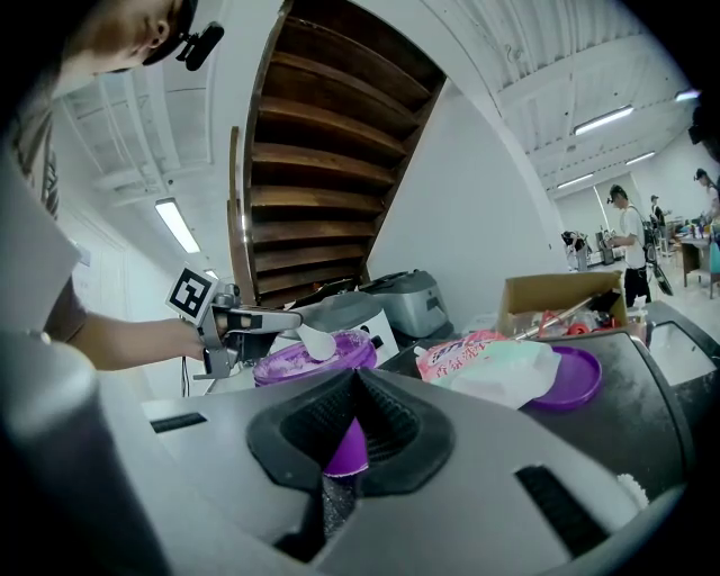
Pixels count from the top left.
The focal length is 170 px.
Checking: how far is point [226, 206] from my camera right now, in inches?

Around 56 inches.

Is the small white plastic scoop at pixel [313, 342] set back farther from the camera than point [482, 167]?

No.

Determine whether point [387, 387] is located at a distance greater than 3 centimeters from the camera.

Yes.

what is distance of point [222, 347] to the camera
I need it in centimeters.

Around 19 centimeters.

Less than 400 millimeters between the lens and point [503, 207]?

No.

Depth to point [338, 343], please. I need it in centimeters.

Around 30 centimeters.

